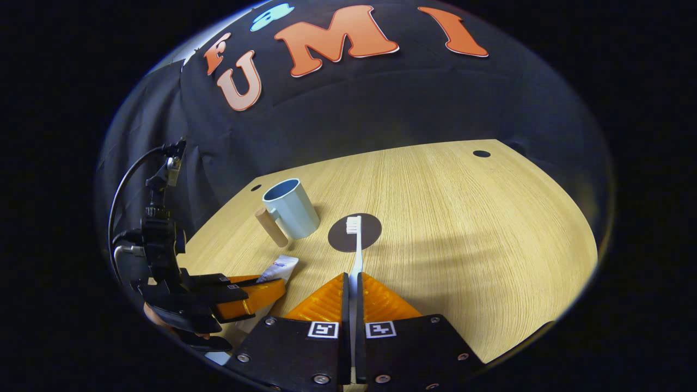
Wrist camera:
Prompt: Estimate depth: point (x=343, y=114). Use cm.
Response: roughly 50.5 cm

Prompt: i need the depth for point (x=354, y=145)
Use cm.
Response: roughly 58.7 cm

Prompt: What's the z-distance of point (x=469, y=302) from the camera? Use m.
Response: roughly 0.125 m

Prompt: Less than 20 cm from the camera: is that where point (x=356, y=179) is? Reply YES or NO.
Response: NO

